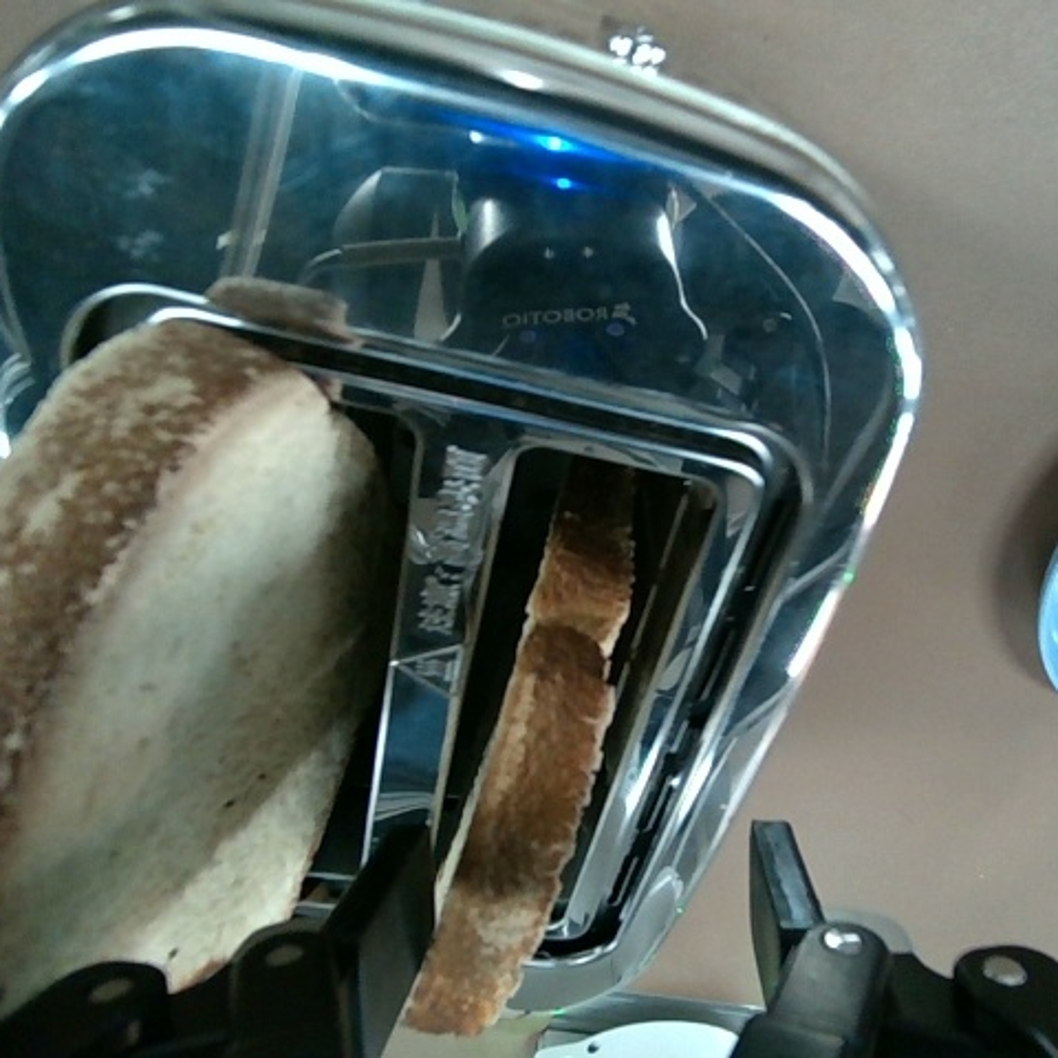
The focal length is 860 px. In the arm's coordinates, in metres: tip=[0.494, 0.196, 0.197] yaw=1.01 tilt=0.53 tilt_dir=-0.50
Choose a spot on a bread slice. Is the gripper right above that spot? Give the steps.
Bread slice: at (514, 847)
Going straight down, the gripper lands at: (593, 737)
Gap right in the picture ≈ -0.012 m
Gap up in the picture ≈ 0.024 m (measured parallel to the ground, though from here the point appears below the landing spot)
Picture right, in the arm's axes = (cos(yaw), sin(yaw)) = (cos(1.01), sin(1.01)) = (0.532, 0.847)
Picture up, in the arm's axes = (-sin(yaw), cos(yaw)) = (-0.847, 0.532)
Move = gap right * picture right + gap up * picture up = -0.012 * (0.532, 0.847) + 0.024 * (-0.847, 0.532) = (-0.027, 0.003) m
Target = tip + move = (0.494, 0.196) + (-0.027, 0.003) = (0.467, 0.199) m
Distance to move = sqrt((-0.027)^2 + 0.003^2) = 0.027 m
Lined up (within 0.02 m)? 0.027 >= 0.02, so no
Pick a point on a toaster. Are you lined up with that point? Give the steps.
Toaster: at (587, 258)
Going straight down, the gripper lands at: (593, 737)
Gap right in the picture ≈ 0.004 m
Gap up in the picture ≈ 0.108 m
Picture right, in the arm's axes = (cos(yaw), sin(yaw)) = (cos(1.01), sin(1.01)) = (0.532, 0.847)
Picture up, in the arm's axes = (-sin(yaw), cos(yaw)) = (-0.847, 0.532)
Move = gap right * picture right + gap up * picture up = 0.004 * (0.532, 0.847) + 0.108 * (-0.847, 0.532) = (-0.089, 0.061) m
Target = tip + move = (0.494, 0.196) + (-0.089, 0.061) = (0.405, 0.257) m
Distance to move = sqrt((-0.089)^2 + 0.061^2) = 0.108 m
Lined up (within 0.02 m)? 0.108 >= 0.02, so no
